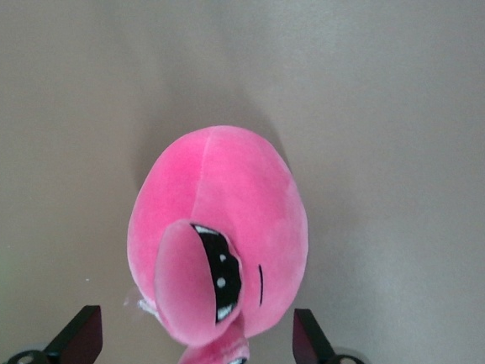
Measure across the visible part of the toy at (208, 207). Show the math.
Real size ≈ 14.5 cm
Opposite edges: (187, 134), (247, 345)
Size in pixels = sqrt((247 - 187)^2 + (345 - 134)^2) = 219 px
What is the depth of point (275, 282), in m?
0.21
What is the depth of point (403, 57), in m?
0.25
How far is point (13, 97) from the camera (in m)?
0.35
